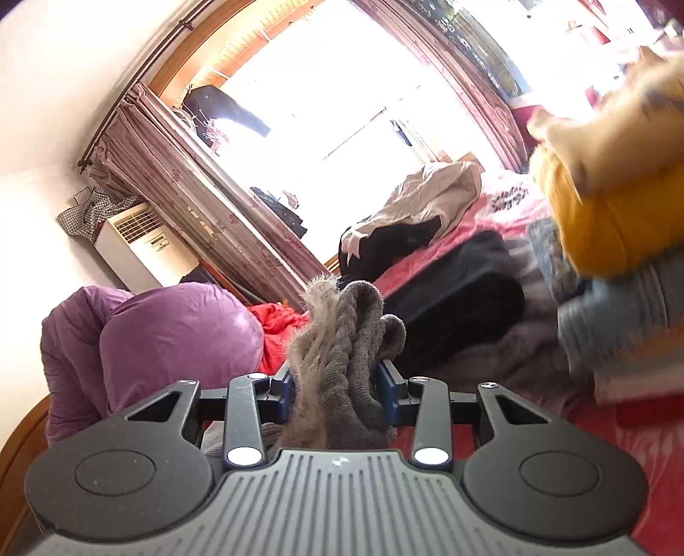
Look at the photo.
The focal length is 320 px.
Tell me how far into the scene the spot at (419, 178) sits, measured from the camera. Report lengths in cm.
roughly 92.5 centimetres
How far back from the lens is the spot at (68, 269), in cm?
roughly 150.4 centimetres
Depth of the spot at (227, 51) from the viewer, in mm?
roughly 2235 millimetres
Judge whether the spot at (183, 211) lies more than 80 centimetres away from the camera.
yes
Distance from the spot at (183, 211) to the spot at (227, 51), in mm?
roughly 1691 millimetres
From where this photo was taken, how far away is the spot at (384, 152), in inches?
roughly 116.6 inches
